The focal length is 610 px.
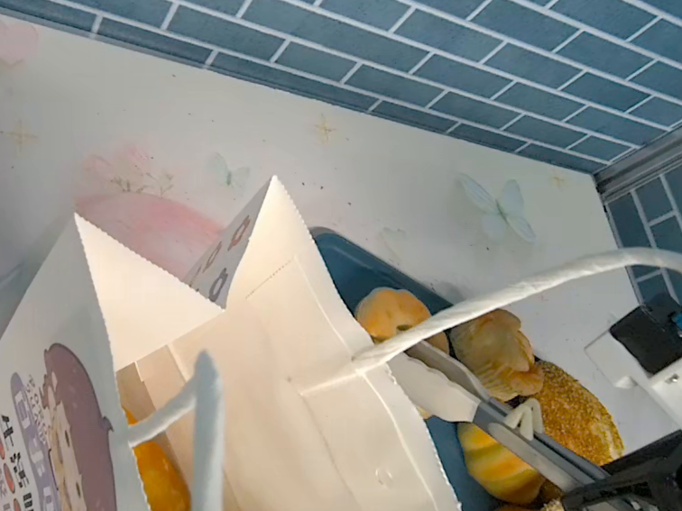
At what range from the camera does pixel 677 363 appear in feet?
1.255

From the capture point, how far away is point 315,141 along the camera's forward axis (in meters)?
0.658

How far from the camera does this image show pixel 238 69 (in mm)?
641

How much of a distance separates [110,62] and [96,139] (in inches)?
3.32

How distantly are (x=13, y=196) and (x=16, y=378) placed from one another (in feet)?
0.868

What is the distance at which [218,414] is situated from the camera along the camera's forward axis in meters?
0.101

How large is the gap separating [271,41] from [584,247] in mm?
506

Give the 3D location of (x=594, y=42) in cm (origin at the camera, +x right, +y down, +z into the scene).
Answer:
(26.0, -21.6, 73.8)

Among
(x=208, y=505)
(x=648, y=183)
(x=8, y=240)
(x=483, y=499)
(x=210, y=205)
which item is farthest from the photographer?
(x=648, y=183)

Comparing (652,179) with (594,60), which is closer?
(594,60)

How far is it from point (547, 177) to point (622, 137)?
4.65 inches

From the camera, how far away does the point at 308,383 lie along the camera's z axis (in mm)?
221

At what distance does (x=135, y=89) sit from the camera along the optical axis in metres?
0.534

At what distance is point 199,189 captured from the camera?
538 mm

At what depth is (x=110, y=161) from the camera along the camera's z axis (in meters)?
0.488

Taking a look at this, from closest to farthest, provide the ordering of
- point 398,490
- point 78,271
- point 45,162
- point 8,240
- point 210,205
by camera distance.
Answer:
point 78,271 → point 398,490 → point 8,240 → point 45,162 → point 210,205

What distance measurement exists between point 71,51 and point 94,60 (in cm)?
2.2

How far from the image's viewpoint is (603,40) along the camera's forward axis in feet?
2.419

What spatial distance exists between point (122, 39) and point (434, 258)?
39.4 centimetres

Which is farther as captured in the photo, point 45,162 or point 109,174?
point 109,174

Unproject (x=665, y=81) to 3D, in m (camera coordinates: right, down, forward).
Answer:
(0.369, -0.196, 0.836)

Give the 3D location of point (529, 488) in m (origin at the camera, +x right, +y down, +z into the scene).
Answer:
(0.150, 0.184, 0.578)

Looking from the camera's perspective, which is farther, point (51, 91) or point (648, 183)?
point (648, 183)
